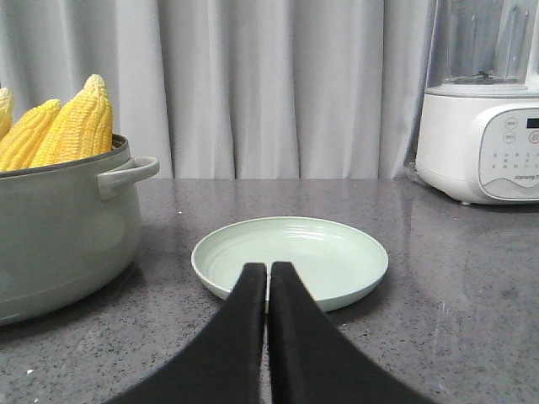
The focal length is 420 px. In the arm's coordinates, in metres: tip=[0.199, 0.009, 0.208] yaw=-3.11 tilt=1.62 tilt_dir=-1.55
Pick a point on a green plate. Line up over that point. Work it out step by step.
Green plate: at (328, 253)
Spot straight below the gripper: below the image
Offset right in the image ≈ 0.069 m
Offset up in the image ≈ 0.311 m
Image right, in the arm's axes = (cos(yaw), sin(yaw)) = (cos(-3.11), sin(-3.11)) = (-1.000, -0.032)
Image up, in the arm's axes = (-sin(yaw), cos(yaw)) = (0.032, -1.000)
Move = offset right * image right + offset up * image up = 0.069 * (-1.000, -0.032) + 0.311 * (0.032, -1.000) = (-0.059, -0.313) m
New position = tip + move = (0.199, 0.009) + (-0.059, -0.313) = (0.140, -0.304) m
Length of the move = sqrt((-0.059)^2 + (-0.313)^2) = 0.319 m
Already lined up (within 0.02 m)? 0.319 >= 0.02, so no
